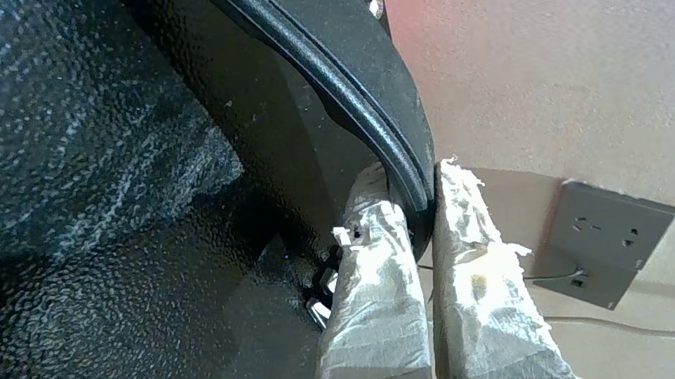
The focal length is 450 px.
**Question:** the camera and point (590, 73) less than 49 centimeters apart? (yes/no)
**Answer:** yes

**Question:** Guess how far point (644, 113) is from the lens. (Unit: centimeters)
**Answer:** ~31.1 centimeters

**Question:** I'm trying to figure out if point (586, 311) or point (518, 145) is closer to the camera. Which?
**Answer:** point (518, 145)

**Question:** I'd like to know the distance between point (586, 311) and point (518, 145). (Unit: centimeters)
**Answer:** ~25.8 centimeters

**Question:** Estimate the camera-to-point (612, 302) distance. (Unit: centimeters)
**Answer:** ~46.6 centimeters

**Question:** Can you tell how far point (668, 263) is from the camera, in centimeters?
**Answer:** ~39.5 centimeters

